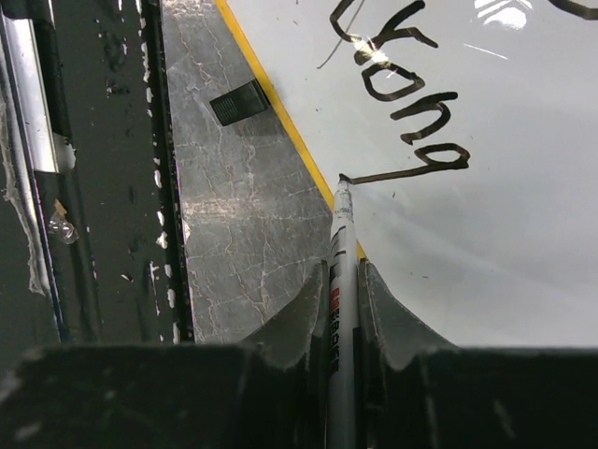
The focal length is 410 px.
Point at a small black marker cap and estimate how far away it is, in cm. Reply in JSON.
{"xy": [244, 102], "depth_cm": 17.7}
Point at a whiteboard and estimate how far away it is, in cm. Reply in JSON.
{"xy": [535, 248], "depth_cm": 15.7}
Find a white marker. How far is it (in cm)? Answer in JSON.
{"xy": [343, 278], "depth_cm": 12.3}
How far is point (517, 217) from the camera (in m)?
0.154
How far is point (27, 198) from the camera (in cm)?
19.9
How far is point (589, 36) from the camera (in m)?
0.114
